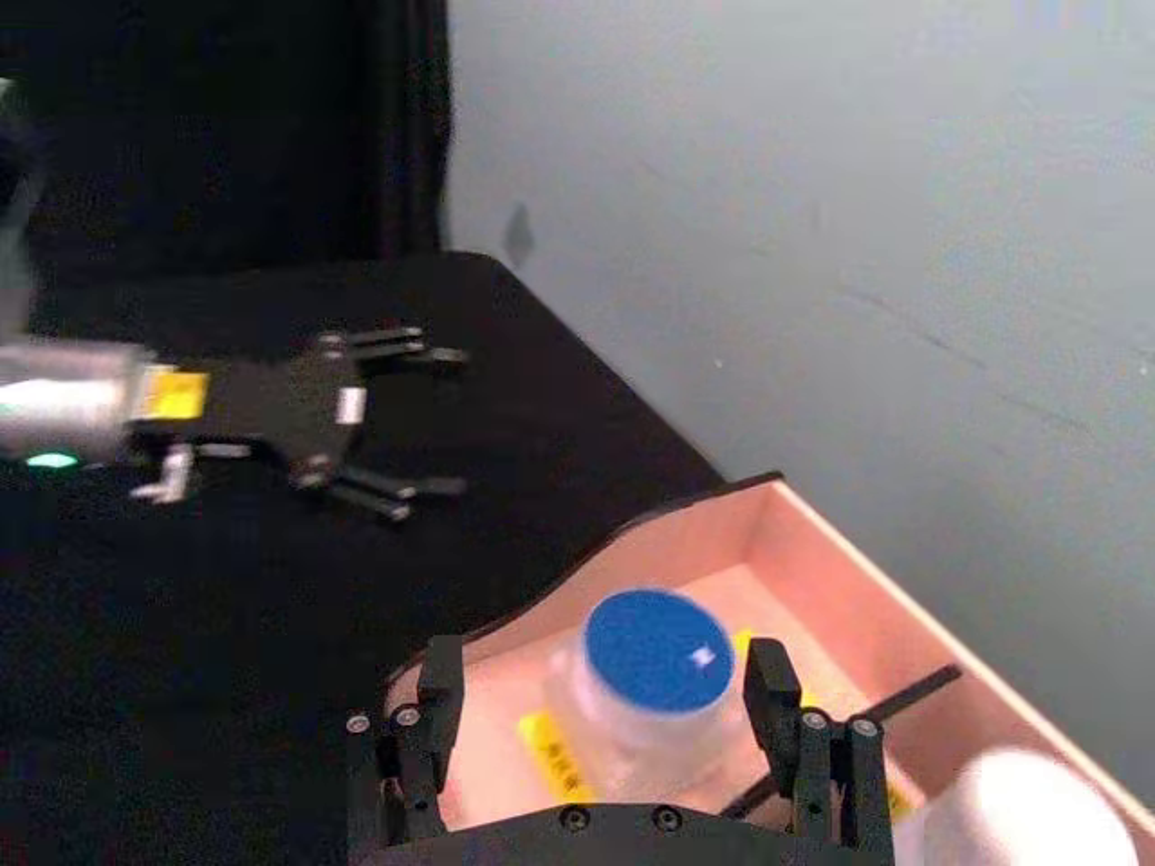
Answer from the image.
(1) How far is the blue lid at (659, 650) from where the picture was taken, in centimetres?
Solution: 24.0 cm
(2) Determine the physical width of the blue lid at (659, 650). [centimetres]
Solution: 5.0 cm
